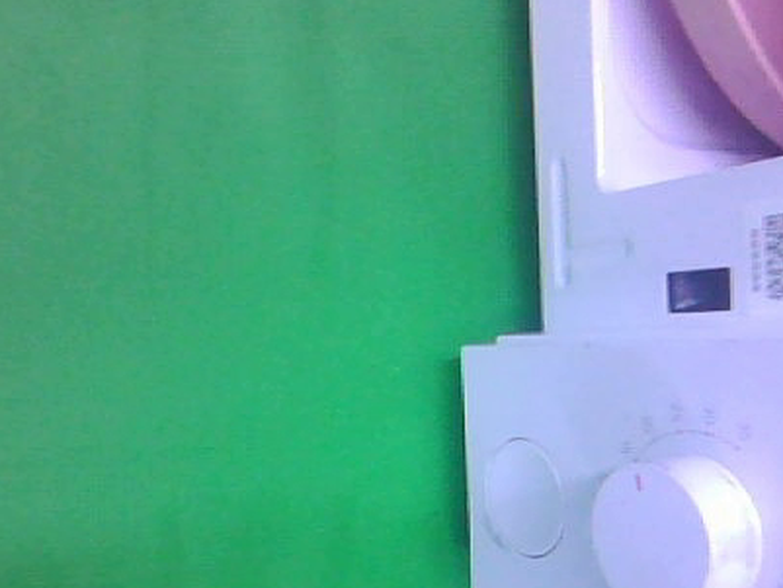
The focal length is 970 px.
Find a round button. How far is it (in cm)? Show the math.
Position in the image: (524, 497)
Opposite edges: (523, 440), (523, 555)
Apparent span = 555 - 440 = 115 px
Actual span ~ 3.2 cm
Depth = focal length * actual span / apparent span = 970 * 3.2 / 115 = 27.0 cm
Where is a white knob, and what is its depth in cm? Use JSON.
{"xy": [678, 538], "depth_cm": 21.2}
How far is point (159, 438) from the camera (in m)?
0.25
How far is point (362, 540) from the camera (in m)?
0.29
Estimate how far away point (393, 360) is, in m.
0.29
